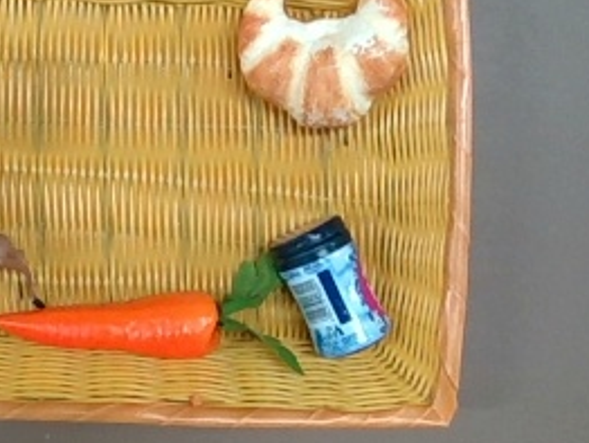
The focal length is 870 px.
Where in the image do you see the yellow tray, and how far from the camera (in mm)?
(457, 167), 519 mm

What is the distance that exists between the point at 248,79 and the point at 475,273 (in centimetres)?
19.4

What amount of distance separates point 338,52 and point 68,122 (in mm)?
172

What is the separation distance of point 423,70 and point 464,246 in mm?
104

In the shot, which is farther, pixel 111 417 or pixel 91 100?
pixel 91 100

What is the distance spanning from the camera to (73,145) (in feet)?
1.775

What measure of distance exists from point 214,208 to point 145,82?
0.091m

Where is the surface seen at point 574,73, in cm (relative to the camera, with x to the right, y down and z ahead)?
(17.3, -9.2, 58.4)

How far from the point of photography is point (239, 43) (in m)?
0.522

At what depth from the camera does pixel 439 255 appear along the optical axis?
53.2cm

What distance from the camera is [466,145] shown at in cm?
51.6

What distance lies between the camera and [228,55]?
0.549m

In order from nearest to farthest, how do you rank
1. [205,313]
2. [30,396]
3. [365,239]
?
[30,396] < [205,313] < [365,239]

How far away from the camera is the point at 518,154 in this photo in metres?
0.582

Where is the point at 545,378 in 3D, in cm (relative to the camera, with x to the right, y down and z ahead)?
(16.1, 10.3, 59.4)

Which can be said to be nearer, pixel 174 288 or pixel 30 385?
pixel 30 385

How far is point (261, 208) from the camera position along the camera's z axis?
1.838 feet

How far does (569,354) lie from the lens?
1.953ft
